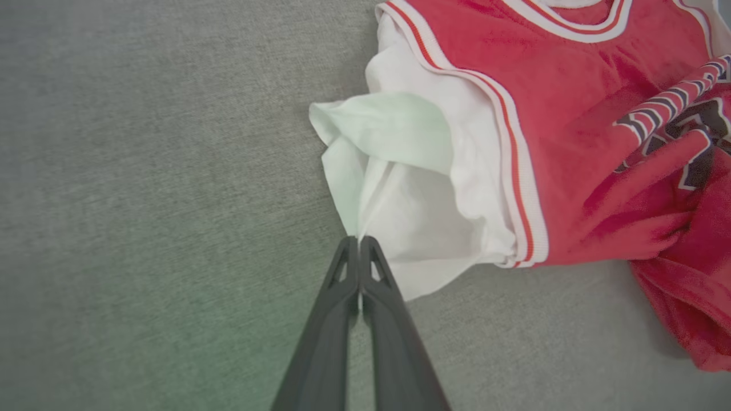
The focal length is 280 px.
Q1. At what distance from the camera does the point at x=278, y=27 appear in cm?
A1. 15.0 cm

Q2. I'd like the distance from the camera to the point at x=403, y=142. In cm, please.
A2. 12.2 cm

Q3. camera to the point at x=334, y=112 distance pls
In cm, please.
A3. 12.3 cm

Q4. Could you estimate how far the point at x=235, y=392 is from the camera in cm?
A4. 11.7 cm

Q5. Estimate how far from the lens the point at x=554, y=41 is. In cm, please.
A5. 18.2 cm

